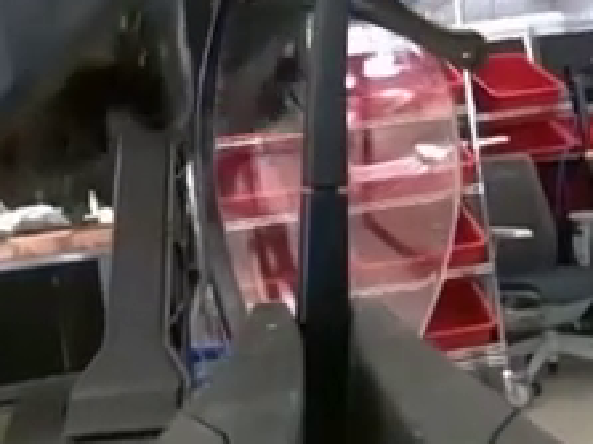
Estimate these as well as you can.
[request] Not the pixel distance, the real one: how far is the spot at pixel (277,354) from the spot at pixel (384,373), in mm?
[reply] 11 millimetres
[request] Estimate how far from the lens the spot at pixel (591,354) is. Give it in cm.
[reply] 370.1 centimetres
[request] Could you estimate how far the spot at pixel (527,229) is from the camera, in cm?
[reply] 378.4 centimetres
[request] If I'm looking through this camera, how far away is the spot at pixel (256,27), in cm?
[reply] 19.3 centimetres
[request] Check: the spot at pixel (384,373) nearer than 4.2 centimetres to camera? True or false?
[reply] False
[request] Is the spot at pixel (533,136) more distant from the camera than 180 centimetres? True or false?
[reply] True
